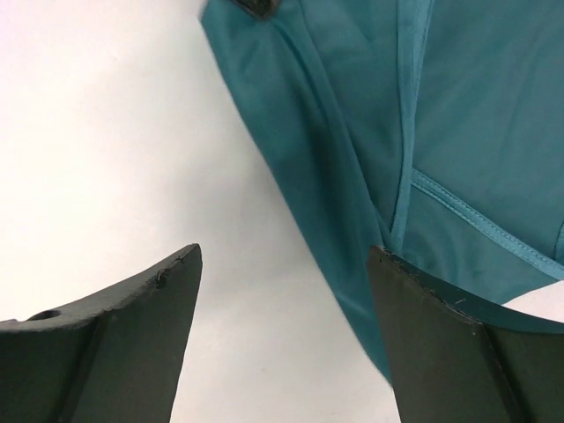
How far away from the viewer does the spot at pixel (405, 70) sit?
(1) 12.1 cm (2) 18.9 cm
(2) 18.9 cm
Can you tell if the spot at pixel (386, 410) is closer to the camera than the spot at pixel (217, 161)?
(1) Yes (2) No
(2) No
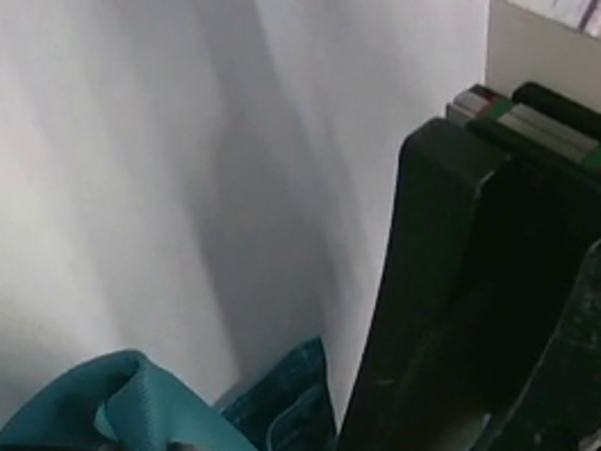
How far away from the viewer does the spot at pixel (356, 142) sit?
(1) 15.0 cm (2) 28.5 cm
(2) 28.5 cm
Can you tell if the spot at pixel (310, 30) is closer to the camera than the spot at pixel (253, 415)?
(1) Yes (2) No
(2) No
